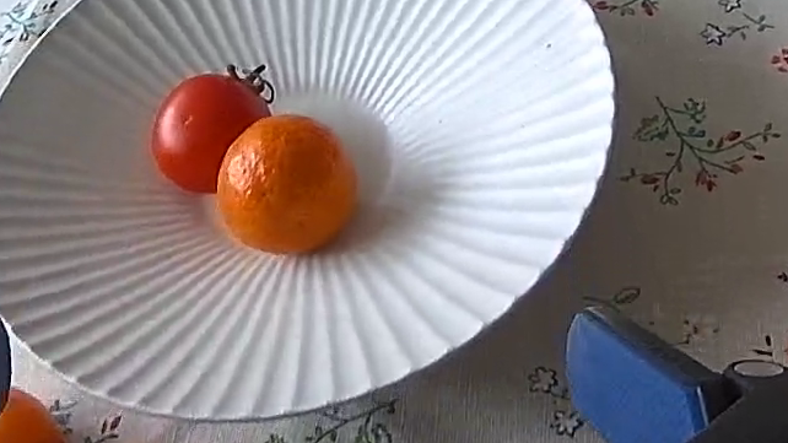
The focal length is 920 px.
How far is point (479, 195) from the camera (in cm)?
26.0
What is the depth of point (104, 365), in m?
0.24
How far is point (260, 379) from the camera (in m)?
0.23
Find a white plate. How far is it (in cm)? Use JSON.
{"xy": [408, 22], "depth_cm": 31.7}
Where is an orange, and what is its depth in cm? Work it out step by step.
Location: (285, 194)
Opposite edges: (219, 184), (357, 184)
Size in pixels = 357 - 219 = 138 px
Physical size ≈ 4.1 cm
Depth = focal length × physical size / size in pixels = 920 × 4.1 / 138 = 27.3 cm
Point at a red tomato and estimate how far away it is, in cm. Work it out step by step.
Location: (204, 111)
Opposite edges: (167, 177), (237, 76)
Size in pixels = √((237 - 167)² + (177 - 76)²) = 123 px
Physical size ≈ 4.0 cm
Depth = focal length × physical size / size in pixels = 920 × 4.0 / 123 = 29.9 cm
